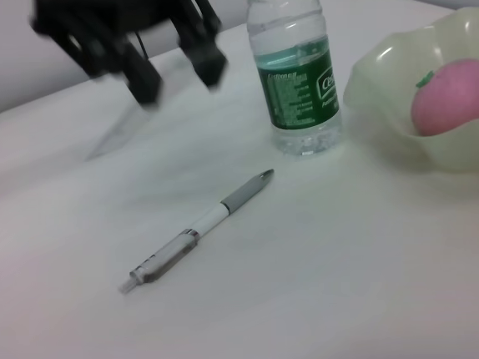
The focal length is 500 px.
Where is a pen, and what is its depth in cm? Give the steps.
Position in the image: (202, 234)
Endpoints: (122, 292), (273, 174)
Apparent size = sqrt((273 - 122)^2 + (292 - 174)^2) = 192 px
True size ≈ 14.8 cm
Depth = focal length * true size / apparent size = 500 * 14.8 / 192 = 38.5 cm
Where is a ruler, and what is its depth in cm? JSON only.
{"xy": [113, 132], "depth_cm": 58.1}
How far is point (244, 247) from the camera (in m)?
0.351
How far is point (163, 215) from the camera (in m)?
0.409
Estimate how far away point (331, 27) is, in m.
0.691
